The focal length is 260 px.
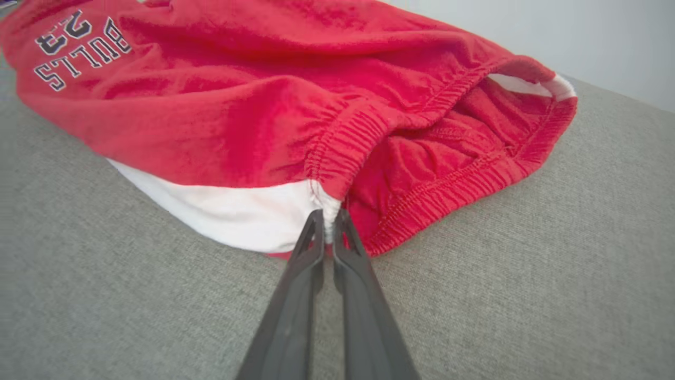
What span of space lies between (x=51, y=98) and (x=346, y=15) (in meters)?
0.189

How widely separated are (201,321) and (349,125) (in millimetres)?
104

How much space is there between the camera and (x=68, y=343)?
9.9cm

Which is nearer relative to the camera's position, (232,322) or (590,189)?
(232,322)

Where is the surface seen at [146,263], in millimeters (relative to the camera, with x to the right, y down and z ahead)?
(-87, 24, 115)

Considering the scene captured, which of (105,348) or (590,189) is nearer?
(105,348)

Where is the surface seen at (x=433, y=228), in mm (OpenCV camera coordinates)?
(47, 9, 126)

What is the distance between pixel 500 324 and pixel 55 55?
0.302 m

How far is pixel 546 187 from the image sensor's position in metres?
0.139

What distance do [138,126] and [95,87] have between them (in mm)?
68

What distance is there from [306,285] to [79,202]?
0.474ft

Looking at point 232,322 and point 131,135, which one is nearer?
point 232,322

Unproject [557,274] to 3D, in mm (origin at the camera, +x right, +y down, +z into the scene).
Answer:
(100, 29, 114)

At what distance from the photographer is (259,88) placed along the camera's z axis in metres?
0.122

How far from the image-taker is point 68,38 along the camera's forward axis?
0.540 feet

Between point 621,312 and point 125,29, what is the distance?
1.067 ft

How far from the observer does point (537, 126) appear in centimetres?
16.1

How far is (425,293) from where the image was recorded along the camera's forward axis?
110 millimetres

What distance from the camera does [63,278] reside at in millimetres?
112

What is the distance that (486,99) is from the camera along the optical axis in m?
0.163

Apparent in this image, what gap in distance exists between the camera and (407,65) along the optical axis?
170 mm
